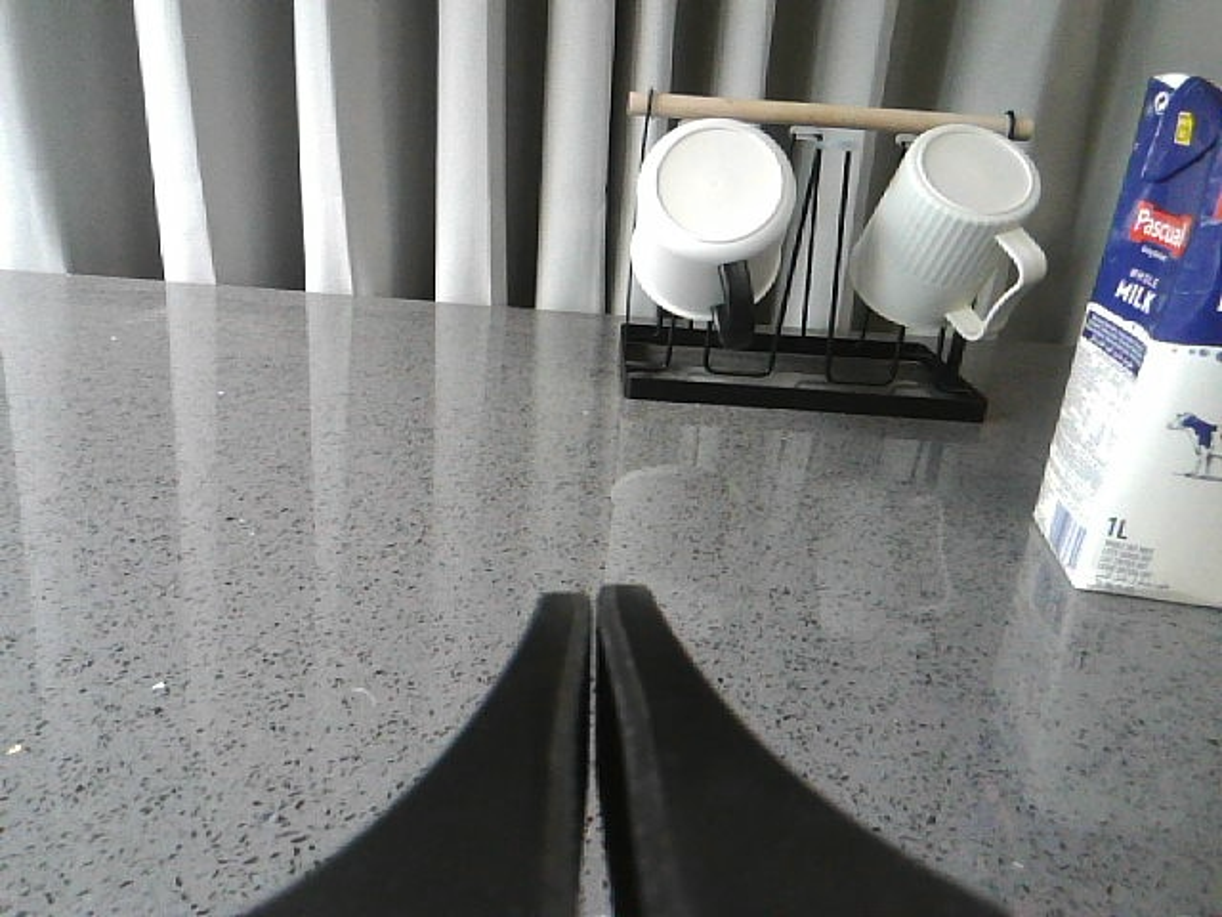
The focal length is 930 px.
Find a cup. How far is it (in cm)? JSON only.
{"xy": [961, 195], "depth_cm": 51.1}
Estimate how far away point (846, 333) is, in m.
0.776
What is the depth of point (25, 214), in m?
0.753
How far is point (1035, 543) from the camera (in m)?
0.427
